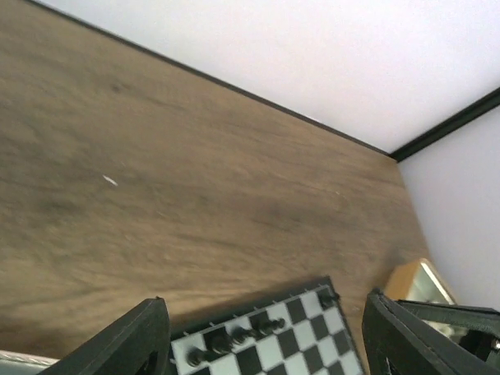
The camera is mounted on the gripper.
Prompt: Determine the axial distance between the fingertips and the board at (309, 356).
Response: Moving straight along its axis, the tool tip reaches the level of the board at (309, 356) after 21.6 centimeters.

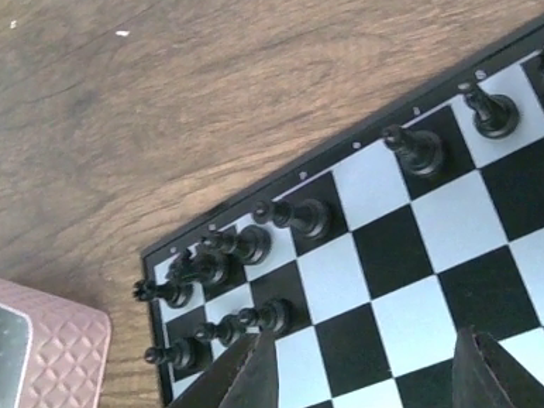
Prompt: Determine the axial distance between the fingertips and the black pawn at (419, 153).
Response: Moving straight along its axis, the tool tip reaches the level of the black pawn at (419, 153) after 12.8 centimeters.

